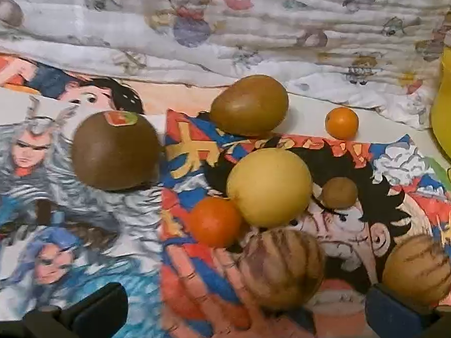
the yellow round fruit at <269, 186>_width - 55mm.
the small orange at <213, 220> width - 35mm.
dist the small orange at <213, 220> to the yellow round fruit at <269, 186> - 42mm.
